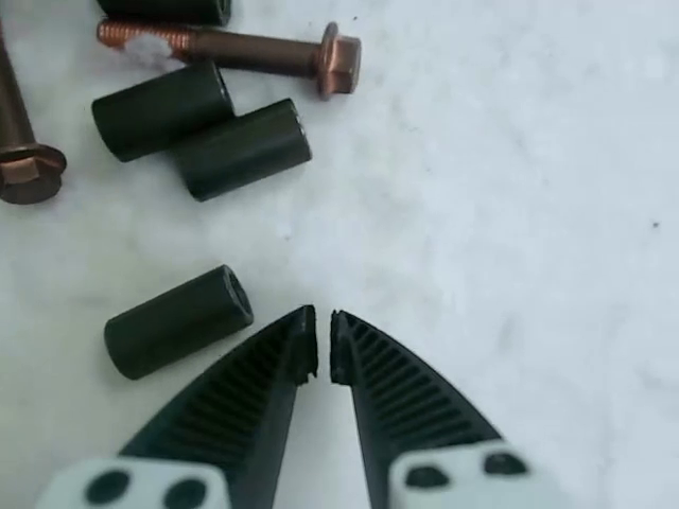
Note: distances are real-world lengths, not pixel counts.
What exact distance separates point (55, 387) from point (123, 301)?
0.029 meters

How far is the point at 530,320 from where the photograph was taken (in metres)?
0.138

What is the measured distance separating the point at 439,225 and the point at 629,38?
0.083 m

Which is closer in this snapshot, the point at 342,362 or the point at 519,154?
the point at 342,362

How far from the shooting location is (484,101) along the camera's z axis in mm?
144

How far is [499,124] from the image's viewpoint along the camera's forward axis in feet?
0.471

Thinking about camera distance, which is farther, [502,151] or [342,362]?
[502,151]

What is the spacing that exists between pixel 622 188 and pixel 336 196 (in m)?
0.085

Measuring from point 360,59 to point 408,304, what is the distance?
0.071 meters

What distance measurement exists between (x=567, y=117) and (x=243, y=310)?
110 millimetres

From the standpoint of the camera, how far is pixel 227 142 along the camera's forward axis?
125 mm

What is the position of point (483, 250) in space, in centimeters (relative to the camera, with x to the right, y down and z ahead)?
(3.8, -0.1, 14.0)

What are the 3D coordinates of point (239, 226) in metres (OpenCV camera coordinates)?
(-0.033, -0.008, 0.139)

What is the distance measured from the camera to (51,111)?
0.140 metres

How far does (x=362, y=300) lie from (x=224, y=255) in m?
0.042

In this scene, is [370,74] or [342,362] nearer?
[342,362]

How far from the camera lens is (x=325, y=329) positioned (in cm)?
13.7

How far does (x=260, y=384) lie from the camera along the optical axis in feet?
0.327

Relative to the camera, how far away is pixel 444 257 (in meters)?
0.139

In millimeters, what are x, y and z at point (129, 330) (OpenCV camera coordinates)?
(-57, 19, 123)

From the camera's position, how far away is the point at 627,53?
0.146m
